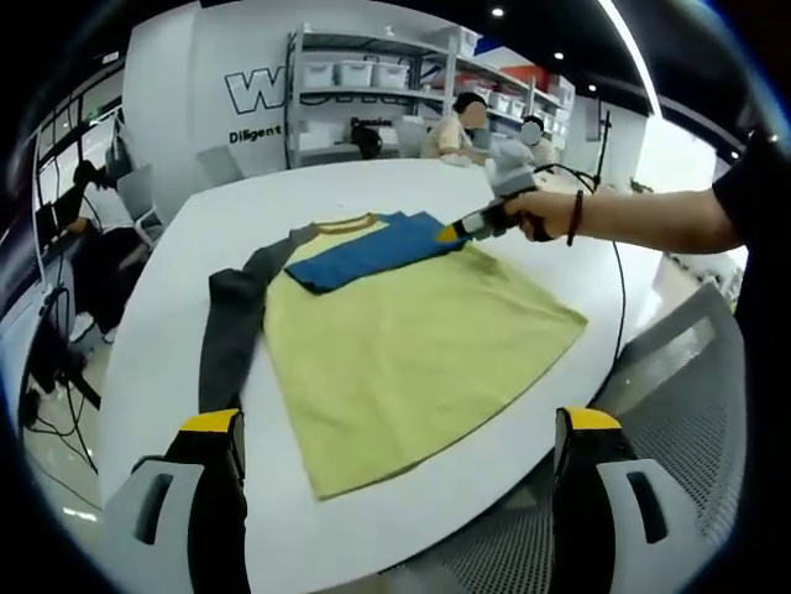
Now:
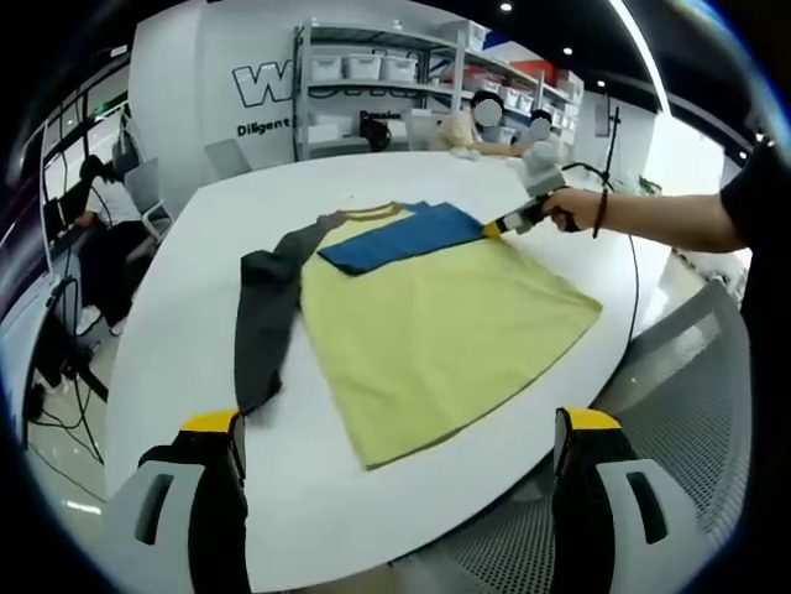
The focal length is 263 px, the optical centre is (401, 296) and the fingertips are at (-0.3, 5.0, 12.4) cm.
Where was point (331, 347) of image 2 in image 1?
[292, 371]
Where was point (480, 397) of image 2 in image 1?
[444, 427]
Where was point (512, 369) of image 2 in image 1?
[484, 393]
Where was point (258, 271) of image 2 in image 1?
[226, 290]
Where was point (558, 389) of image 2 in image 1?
[537, 409]
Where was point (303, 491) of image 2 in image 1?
[264, 516]
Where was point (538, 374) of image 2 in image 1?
[512, 399]
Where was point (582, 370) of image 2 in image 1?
[565, 388]
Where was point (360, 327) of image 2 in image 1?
[325, 347]
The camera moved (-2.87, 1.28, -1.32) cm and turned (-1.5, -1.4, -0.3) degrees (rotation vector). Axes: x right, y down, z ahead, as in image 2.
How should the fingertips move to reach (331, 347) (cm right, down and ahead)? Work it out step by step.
Same point in image 1: (292, 371)
Lens distortion: too large to triangulate
Depth by eye ≈ 24.2 cm
Right of the camera ≈ -6.7 cm
Down from the camera ≈ 4.8 cm
From the fingertips = (right, down, depth) - fingertips = (-6.7, 4.8, 24.2) - (-0.3, 5.0, 12.4) = (-6.4, -0.2, 11.8) cm
Between the fingers? no
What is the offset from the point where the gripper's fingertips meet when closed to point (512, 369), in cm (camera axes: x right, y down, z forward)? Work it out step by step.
Same point in image 1: (484, 393)
Lens distortion: too large to triangulate
Depth by eye ≈ 23.1 cm
Right of the camera ≈ 10.7 cm
Down from the camera ≈ 7.0 cm
From the fingertips = (right, down, depth) - fingertips = (10.7, 7.0, 23.1) - (-0.3, 5.0, 12.4) = (11.0, 2.0, 10.7) cm
Between the fingers? no
